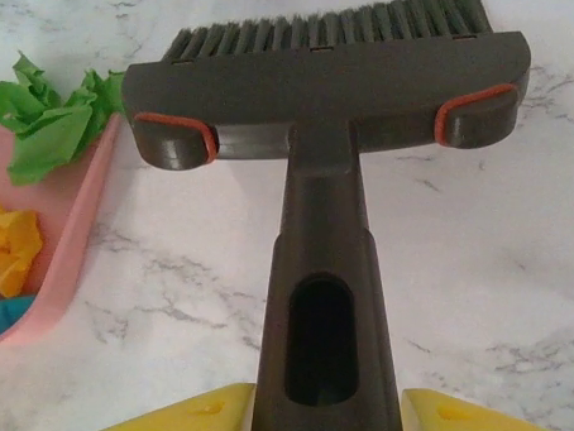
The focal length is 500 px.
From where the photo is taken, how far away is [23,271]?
10.09 inches

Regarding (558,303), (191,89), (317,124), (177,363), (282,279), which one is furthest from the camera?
(177,363)

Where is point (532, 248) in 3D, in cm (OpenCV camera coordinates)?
(10.3, 1.4, 20.0)

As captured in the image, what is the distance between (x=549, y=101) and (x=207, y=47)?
14.5 cm

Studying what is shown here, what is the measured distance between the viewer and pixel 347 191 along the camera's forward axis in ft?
0.39

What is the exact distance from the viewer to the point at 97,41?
0.28m

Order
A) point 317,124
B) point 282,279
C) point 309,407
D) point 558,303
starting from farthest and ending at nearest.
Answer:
1. point 558,303
2. point 317,124
3. point 282,279
4. point 309,407

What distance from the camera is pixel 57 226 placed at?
263 mm

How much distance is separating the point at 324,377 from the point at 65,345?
206 millimetres

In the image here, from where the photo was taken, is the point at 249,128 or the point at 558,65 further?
the point at 558,65

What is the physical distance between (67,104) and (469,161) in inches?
7.84

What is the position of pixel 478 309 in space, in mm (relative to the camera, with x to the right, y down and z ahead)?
(80, 39, 202)

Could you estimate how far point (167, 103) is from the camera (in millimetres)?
162

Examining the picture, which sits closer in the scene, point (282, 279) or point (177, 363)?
point (282, 279)

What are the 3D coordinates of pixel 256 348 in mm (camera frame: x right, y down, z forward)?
(-14, 60, 225)

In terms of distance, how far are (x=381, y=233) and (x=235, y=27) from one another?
10.4cm

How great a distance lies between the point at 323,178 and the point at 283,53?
63 millimetres

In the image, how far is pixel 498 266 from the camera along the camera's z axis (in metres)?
0.20

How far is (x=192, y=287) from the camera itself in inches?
9.38

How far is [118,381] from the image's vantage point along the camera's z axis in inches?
9.47

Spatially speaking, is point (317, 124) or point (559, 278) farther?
point (559, 278)

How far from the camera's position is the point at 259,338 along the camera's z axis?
225 millimetres

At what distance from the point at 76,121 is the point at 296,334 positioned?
0.669 feet
